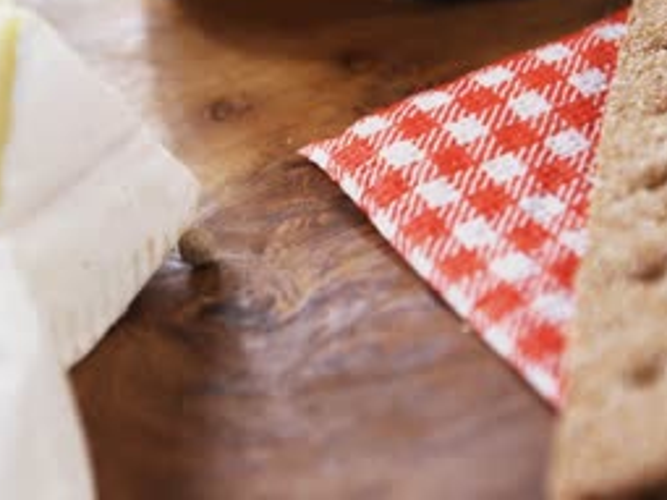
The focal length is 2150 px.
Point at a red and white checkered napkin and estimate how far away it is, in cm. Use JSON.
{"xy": [493, 189], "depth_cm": 33.4}
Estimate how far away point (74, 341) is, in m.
0.327
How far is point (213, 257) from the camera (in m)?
0.347
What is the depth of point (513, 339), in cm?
30.7
